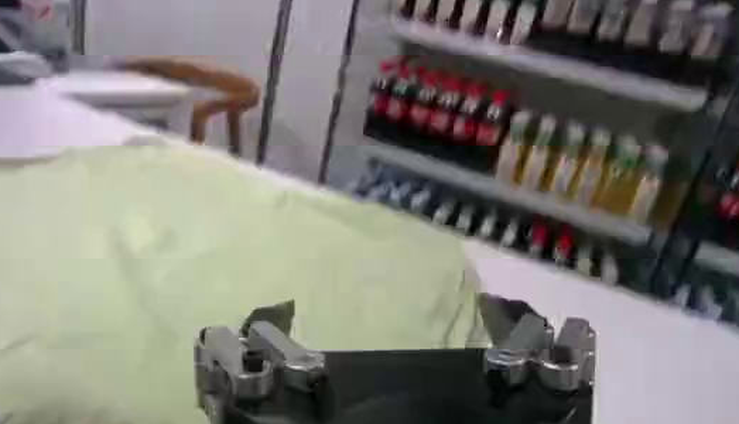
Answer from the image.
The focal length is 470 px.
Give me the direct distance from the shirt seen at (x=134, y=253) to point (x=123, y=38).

2.008 m

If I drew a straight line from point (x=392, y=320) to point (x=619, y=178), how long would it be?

1.055 m

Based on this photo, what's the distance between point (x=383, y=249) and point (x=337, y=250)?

0.048 m

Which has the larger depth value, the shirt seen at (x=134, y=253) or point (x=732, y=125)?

point (x=732, y=125)

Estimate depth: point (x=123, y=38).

2.017 m

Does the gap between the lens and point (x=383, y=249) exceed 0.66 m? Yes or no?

no

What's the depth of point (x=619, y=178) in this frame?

1.190 m

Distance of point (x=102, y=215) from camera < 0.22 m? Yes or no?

no

